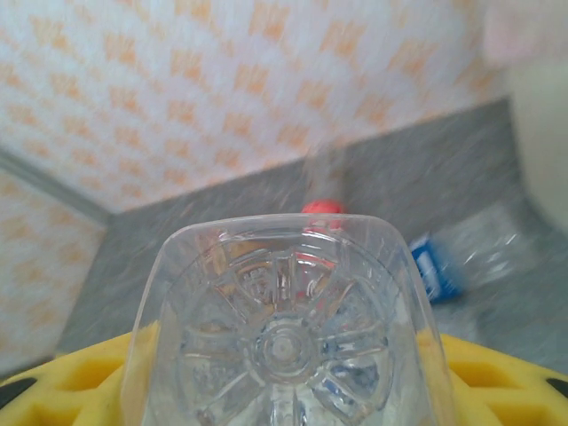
**Where along the depth axis is the spot at pixel (494, 190), counting from the camera? Give it in cm.**
About 40.1 centimetres from the camera.

**Depth of the spot at pixel (51, 201) from the viewer? Give it in cm.**
I'd say 79.0 centimetres.

**Which is the more distant of the spot at pixel (493, 319) and the spot at pixel (390, 193)?**
the spot at pixel (390, 193)

